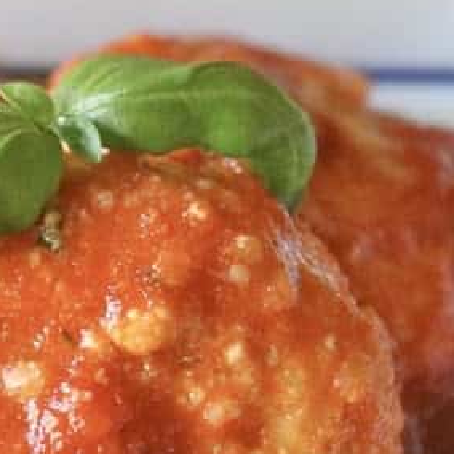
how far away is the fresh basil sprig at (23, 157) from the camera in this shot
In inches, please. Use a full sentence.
The estimated depth of the fresh basil sprig at (23, 157) from the camera is 12.4 inches.

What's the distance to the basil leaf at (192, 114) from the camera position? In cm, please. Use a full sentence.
The z-distance from the camera to the basil leaf at (192, 114) is 32.6 centimeters.

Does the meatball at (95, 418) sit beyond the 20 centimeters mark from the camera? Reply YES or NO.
YES.

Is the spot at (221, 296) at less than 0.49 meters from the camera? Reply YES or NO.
YES.

